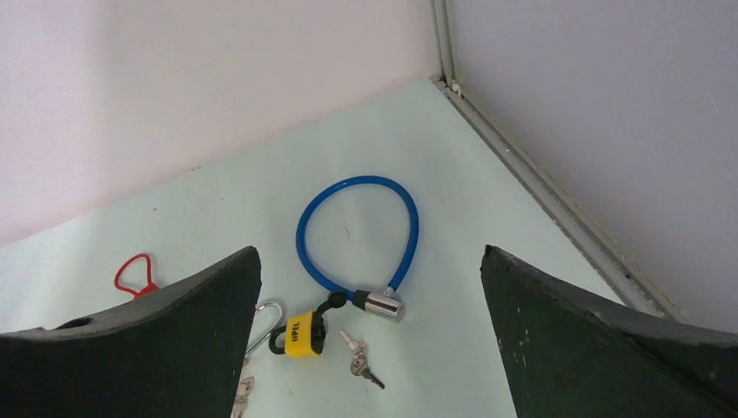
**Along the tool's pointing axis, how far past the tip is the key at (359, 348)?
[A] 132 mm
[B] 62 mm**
B

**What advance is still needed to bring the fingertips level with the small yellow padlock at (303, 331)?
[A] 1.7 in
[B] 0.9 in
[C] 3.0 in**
C

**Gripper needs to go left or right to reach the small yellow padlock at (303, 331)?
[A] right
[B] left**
B

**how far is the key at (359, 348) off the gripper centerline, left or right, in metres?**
Left 0.013 m

